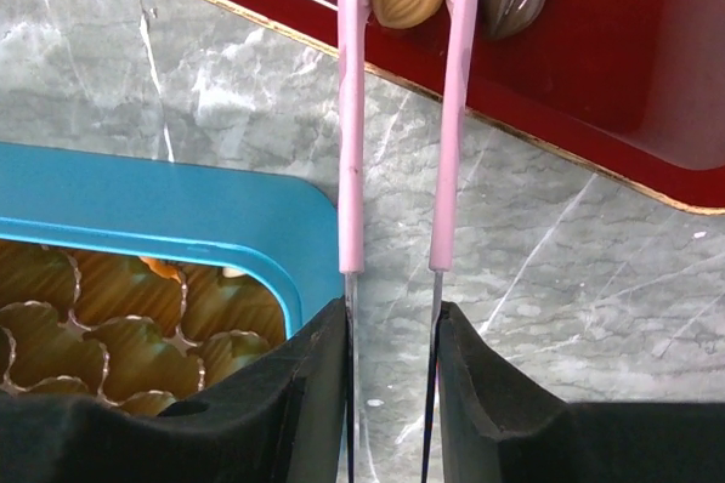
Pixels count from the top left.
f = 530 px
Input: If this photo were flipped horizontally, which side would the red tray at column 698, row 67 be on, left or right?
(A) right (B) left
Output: B
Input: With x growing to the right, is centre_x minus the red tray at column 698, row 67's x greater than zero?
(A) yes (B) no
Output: B
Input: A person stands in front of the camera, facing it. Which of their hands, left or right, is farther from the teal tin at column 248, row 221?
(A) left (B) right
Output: A
